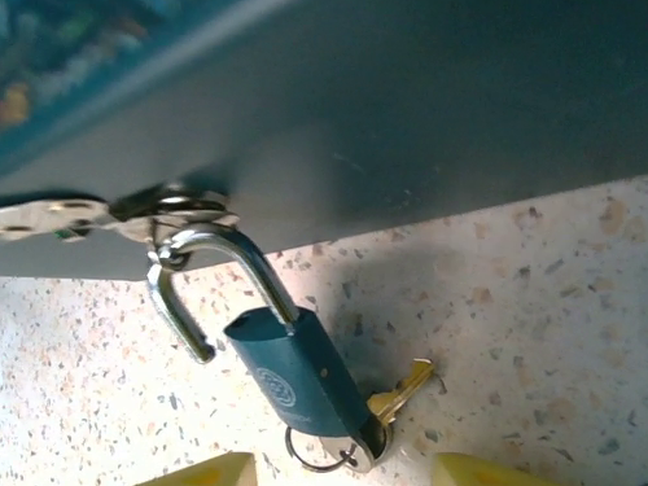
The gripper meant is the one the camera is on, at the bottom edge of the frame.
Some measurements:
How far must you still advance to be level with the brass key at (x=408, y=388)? ~0.6 inches.
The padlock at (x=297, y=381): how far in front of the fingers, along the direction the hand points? ~0.4 inches.
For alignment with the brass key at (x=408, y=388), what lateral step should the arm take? 0.5 inches right.
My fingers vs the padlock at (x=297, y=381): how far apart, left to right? 0.3 inches left.
